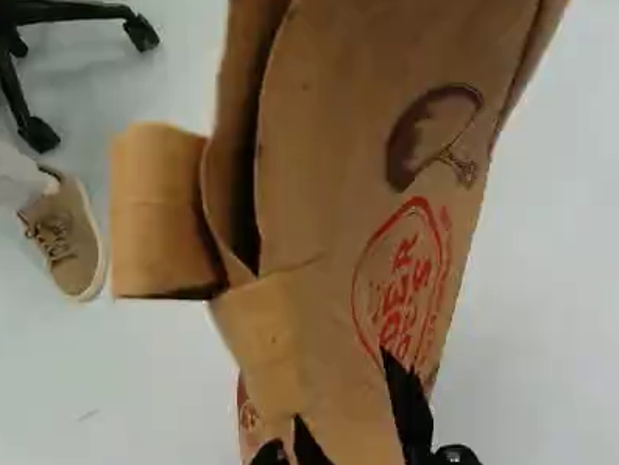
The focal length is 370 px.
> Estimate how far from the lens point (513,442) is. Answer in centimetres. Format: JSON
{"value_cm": 63.8}
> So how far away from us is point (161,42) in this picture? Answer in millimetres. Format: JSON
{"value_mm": 1180}
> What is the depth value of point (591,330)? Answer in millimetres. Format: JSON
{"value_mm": 696}
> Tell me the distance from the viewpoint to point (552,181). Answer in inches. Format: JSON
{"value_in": 33.2}
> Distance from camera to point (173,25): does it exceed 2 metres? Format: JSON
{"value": false}
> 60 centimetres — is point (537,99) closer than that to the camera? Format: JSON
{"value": false}
